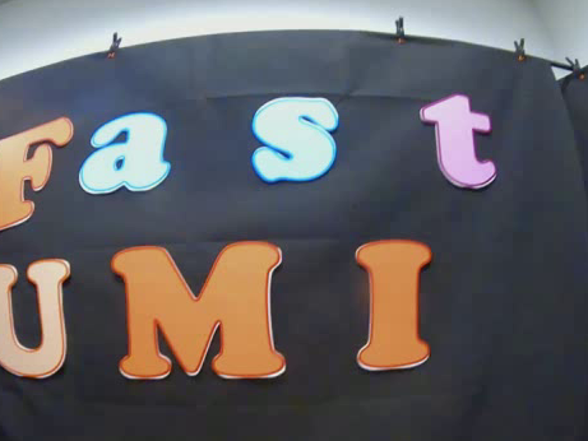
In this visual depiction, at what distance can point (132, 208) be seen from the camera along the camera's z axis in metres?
0.847

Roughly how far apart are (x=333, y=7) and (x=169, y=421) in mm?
1532

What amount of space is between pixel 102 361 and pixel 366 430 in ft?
1.922

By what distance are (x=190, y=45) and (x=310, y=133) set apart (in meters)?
0.488

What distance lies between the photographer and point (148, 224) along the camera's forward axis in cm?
83.3

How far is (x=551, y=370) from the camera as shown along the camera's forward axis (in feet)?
2.489

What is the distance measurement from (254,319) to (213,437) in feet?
0.968

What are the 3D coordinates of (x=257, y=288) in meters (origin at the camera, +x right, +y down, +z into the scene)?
(-0.073, 0.150, 0.789)

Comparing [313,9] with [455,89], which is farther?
[313,9]

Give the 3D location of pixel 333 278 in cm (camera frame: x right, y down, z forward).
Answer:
(7.9, 13.1, 80.6)

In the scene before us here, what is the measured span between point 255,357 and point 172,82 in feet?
2.576

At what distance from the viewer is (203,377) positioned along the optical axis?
738mm

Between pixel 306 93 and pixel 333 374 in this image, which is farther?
pixel 306 93

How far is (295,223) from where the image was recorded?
83.5 cm

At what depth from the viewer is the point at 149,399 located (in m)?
0.721

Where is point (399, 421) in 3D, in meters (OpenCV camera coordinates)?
(0.221, 0.470, 0.734)

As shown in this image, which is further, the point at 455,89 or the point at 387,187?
the point at 455,89

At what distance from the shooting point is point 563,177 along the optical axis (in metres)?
0.905

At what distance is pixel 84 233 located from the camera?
82.9cm

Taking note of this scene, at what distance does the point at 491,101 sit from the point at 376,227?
21.38 inches

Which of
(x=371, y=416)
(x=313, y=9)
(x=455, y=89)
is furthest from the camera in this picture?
(x=313, y=9)

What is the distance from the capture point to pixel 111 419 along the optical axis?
2.309 feet

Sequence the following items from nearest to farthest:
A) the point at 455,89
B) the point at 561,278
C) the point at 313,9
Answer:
1. the point at 561,278
2. the point at 455,89
3. the point at 313,9
